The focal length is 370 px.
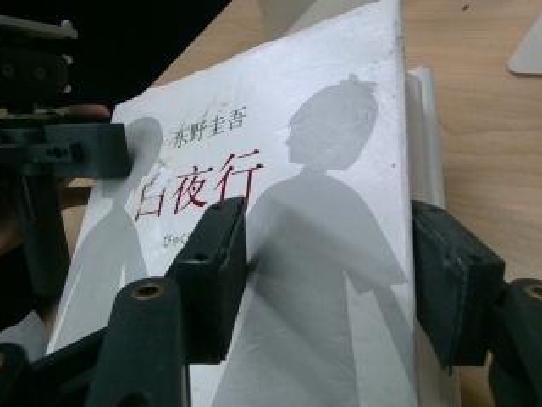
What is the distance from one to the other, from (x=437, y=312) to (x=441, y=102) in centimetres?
15.1

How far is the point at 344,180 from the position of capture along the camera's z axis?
0.094 m

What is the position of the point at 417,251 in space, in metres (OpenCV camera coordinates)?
(0.033, 0.011, 0.081)

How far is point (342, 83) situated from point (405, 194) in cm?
4.0

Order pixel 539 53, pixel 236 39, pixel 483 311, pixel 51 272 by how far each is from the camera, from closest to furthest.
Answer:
pixel 483 311 → pixel 539 53 → pixel 51 272 → pixel 236 39

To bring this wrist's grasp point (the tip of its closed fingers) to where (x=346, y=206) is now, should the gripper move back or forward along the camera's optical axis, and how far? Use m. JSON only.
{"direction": "back", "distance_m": 0.020}

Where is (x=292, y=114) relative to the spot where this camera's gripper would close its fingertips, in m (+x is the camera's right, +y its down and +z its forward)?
(-0.009, -0.035, 0.006)

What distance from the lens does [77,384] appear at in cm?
6.3

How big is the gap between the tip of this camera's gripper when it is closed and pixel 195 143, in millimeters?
74

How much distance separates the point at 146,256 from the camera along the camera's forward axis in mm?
153

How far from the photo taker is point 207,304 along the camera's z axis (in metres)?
0.071

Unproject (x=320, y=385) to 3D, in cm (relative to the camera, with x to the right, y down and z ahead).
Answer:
(1.1, 4.1, 8.2)

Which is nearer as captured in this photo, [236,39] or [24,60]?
[24,60]

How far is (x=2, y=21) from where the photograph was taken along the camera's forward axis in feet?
0.690

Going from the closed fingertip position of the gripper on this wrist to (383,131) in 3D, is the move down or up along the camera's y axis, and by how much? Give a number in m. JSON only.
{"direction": "up", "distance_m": 0.025}

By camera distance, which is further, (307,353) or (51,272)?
(51,272)

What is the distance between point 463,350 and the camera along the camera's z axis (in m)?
0.068

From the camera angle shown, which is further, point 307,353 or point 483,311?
point 307,353

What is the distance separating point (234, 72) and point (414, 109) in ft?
0.261

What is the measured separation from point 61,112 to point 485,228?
0.262m

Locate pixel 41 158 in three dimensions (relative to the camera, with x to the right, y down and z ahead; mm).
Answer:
(-100, -20, 167)

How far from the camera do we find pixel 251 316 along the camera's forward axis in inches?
3.85

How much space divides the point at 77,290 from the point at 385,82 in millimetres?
168

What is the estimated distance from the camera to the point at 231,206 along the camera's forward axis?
95 mm

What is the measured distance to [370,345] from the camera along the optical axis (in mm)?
78

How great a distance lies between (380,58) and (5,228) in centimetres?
27.9

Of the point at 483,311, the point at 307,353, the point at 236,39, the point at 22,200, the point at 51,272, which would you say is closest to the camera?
the point at 483,311
